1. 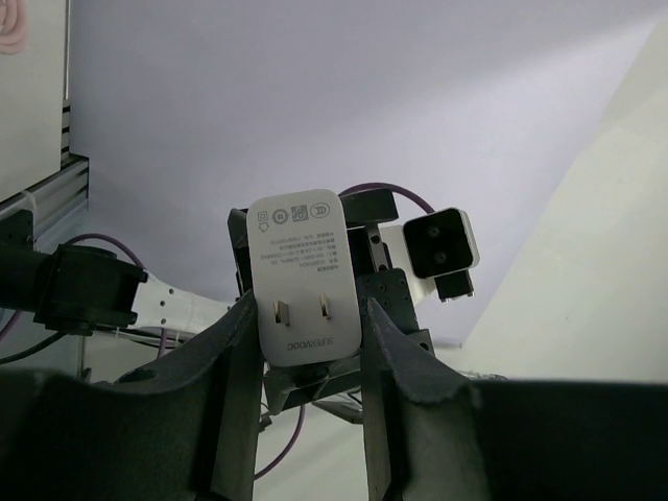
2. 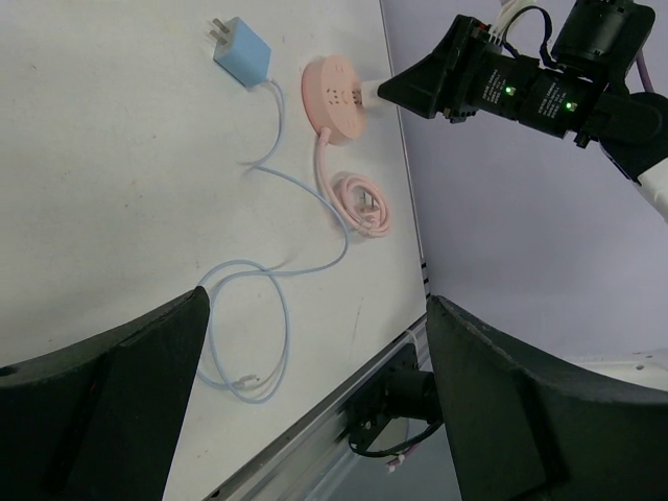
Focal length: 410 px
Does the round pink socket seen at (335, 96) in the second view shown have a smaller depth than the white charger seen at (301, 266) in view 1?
no

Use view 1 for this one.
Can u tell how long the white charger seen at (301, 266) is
0.054 m

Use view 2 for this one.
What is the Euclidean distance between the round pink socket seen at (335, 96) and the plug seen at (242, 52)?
0.146 m

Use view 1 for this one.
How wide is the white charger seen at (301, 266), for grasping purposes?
0.032 m

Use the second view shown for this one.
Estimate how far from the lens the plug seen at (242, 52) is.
0.358 m

